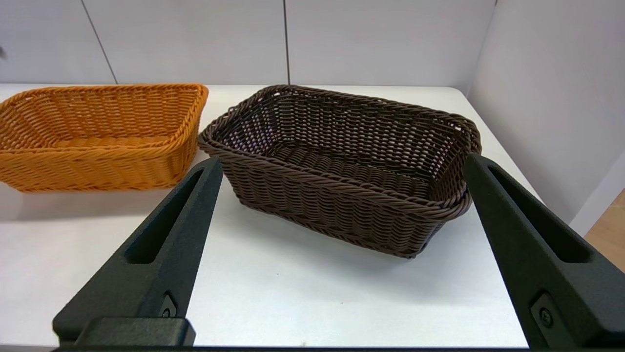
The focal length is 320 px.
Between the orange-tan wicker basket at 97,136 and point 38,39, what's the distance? 30.4 centimeters.
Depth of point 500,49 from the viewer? 51.5 centimeters.
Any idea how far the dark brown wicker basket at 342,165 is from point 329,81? 28.2 centimeters.
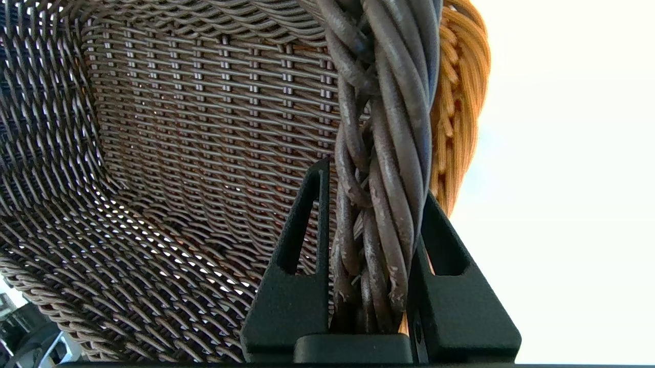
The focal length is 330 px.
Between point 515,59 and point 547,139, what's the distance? 5.4 centimeters.
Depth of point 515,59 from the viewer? 19.9 centimeters.
